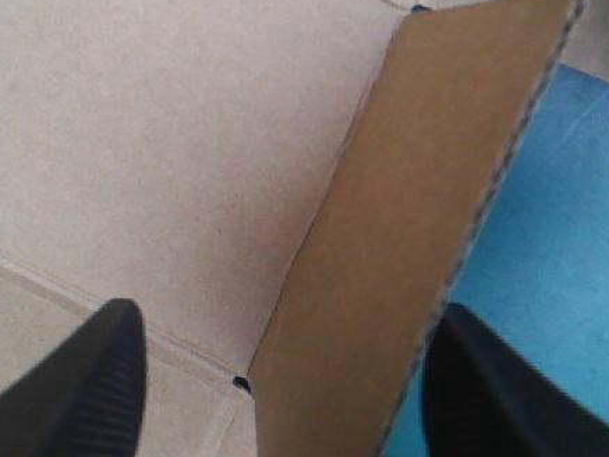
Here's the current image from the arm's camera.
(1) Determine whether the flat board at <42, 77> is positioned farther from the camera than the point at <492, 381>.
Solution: yep
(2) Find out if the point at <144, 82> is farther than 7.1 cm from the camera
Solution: yep
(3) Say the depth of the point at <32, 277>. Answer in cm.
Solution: 19.1 cm
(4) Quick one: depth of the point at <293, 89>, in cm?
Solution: 16.3 cm
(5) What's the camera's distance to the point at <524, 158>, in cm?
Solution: 16.1 cm
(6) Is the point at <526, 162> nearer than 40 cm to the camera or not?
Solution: yep
